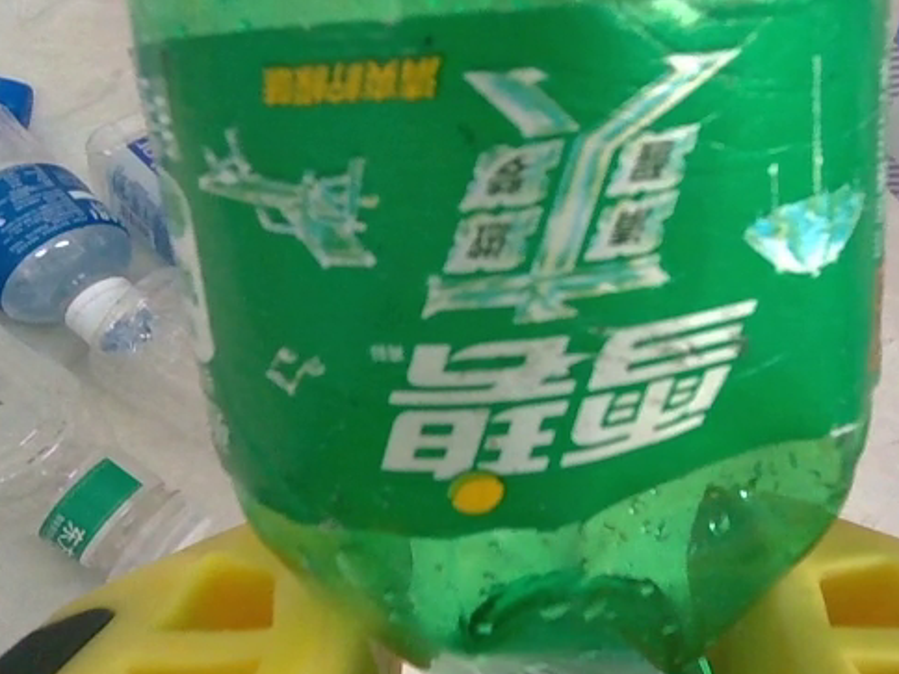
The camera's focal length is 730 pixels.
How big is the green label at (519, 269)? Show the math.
True span ≈ 5.2 cm
Edges: (193, 295), (876, 241)
Span in the image = √((876 − 193)² + (295 − 241)²) = 685 px
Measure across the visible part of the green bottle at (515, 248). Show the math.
True span ≈ 5.3 cm
Edges: (177, 248), (881, 248)
Span in the image = 881 − 177 = 704 px
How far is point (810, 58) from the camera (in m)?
0.047
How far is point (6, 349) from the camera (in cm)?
28.9
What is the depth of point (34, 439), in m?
0.274
